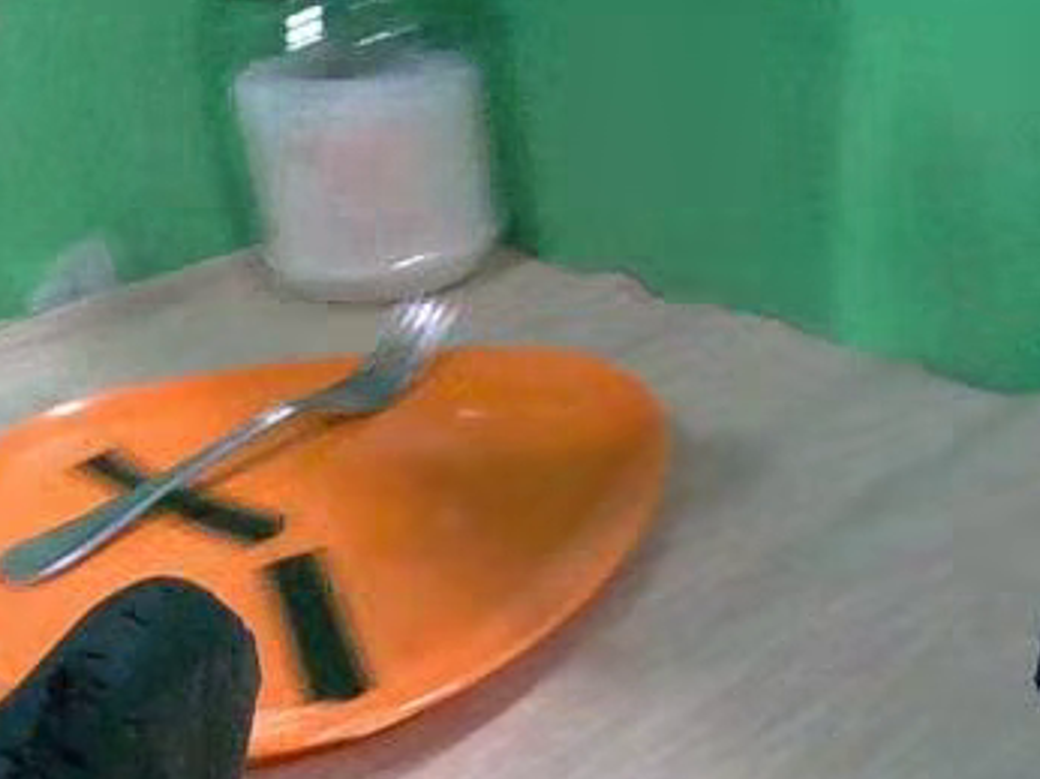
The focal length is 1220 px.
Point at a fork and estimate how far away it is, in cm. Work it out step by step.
Location: (419, 326)
Edge pixels: (25, 585), (451, 319)
Size in the image = √((451 − 25)² + (585 − 319)²) = 502 px
Real size ≈ 17.6 cm
Distance from the camera = focal length × real size / size in the image = 1220 × 17.6 / 502 = 42.8 cm
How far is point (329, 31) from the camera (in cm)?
49.5
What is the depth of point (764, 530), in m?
0.362
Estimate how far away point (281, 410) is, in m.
0.423
